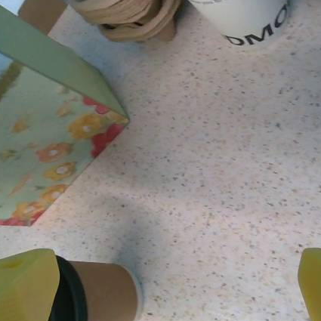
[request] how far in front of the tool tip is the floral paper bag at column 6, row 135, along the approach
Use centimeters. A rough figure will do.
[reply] 19
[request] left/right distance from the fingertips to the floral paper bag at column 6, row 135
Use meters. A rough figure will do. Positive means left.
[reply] +0.16
